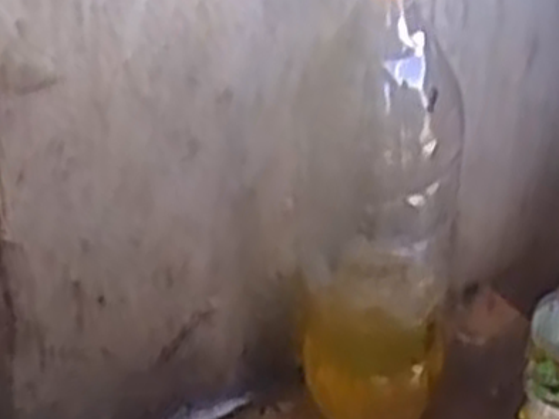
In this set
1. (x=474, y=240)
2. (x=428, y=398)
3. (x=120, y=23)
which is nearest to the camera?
(x=120, y=23)

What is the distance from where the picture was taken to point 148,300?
0.675 metres

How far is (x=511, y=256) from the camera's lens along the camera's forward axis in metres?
0.851

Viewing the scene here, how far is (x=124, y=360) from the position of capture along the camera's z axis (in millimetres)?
694

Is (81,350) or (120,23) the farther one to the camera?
(81,350)

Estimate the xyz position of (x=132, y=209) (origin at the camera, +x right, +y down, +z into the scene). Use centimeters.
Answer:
(-8.2, 0.0, 62.9)

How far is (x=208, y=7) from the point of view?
0.581m

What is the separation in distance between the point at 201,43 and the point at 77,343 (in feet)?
0.646

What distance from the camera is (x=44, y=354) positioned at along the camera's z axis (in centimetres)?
65.3

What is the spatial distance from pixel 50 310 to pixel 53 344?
2.6 cm

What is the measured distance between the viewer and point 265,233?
70.0 cm

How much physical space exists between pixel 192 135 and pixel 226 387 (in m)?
0.207

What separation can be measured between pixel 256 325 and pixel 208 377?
1.82 inches

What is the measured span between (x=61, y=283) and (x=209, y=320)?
0.115 m

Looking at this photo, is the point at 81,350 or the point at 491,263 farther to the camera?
the point at 491,263

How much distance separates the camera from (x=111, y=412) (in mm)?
708

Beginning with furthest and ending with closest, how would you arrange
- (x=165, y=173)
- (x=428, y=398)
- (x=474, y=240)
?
(x=474, y=240) > (x=428, y=398) > (x=165, y=173)

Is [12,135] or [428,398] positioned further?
[428,398]

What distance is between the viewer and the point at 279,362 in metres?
0.761

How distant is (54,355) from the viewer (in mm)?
659

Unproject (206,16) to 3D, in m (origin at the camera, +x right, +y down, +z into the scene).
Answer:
(-0.038, -0.102, 0.584)

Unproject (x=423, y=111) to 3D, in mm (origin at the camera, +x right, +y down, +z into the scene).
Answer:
(77, -53, 587)

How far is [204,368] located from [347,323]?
0.105 m
